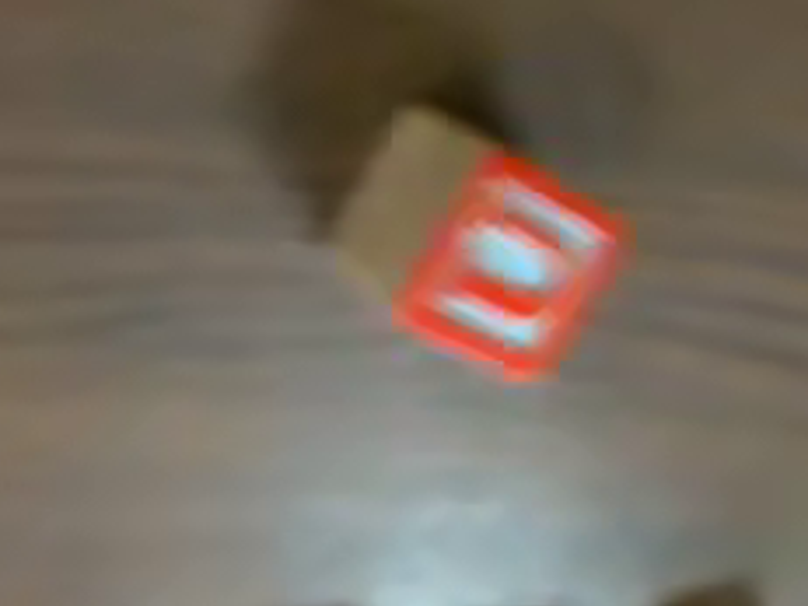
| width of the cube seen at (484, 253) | 42 millimetres |
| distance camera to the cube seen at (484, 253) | 171 millimetres |
